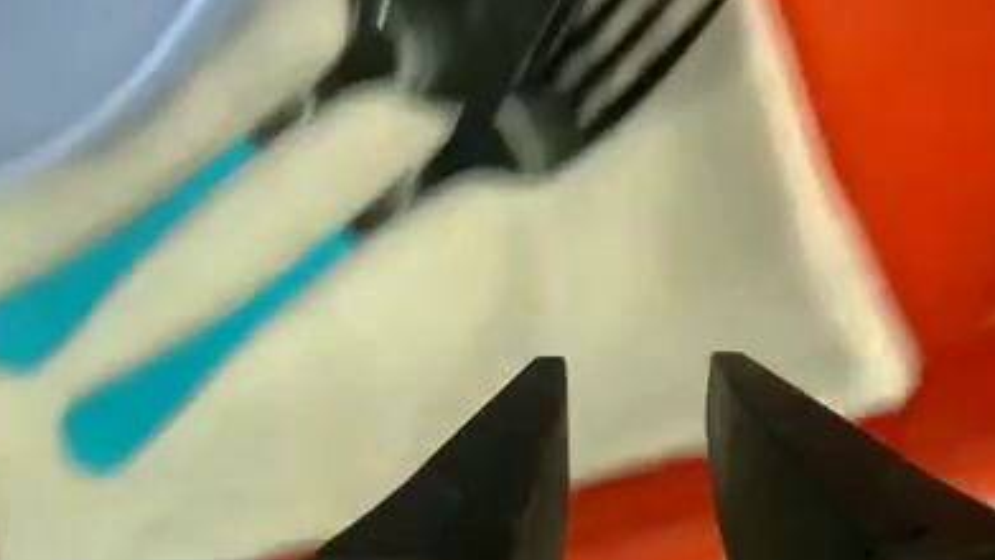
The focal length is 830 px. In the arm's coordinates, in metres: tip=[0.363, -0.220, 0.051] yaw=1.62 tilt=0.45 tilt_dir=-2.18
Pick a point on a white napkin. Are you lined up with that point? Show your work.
White napkin: at (678, 255)
Going straight down, the gripper lands at: (703, 324)
Offset right in the image ≈ -0.005 m
Offset up in the image ≈ 0.012 m
Image right, in the arm's axes = (cos(yaw), sin(yaw)) = (cos(1.62), sin(1.62)) = (-0.049, 0.999)
Image up, in the arm's axes = (-sin(yaw), cos(yaw)) = (-0.999, -0.049)
Move = offset right * image right + offset up * image up = -0.005 * (-0.049, 0.999) + 0.012 * (-0.999, -0.049) = (-0.012, -0.006) m
Goal = tip + move = (0.363, -0.220) + (-0.012, -0.006) = (0.351, -0.226) m
Distance to move = sqrt((-0.012)^2 + (-0.006)^2) = 0.013 m
Lined up (within 0.02 m)? 0.013 < 0.02, so yes
